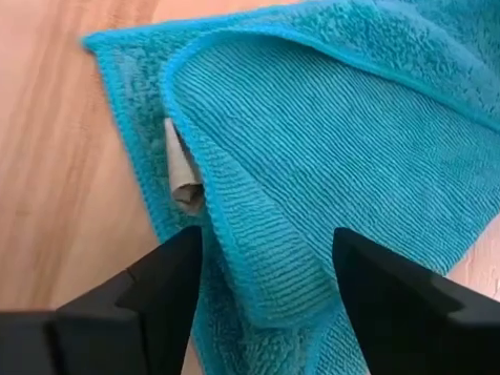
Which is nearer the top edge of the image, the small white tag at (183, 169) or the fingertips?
The small white tag at (183, 169)
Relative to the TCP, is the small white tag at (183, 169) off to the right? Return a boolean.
False
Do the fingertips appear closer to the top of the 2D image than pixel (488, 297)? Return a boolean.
True
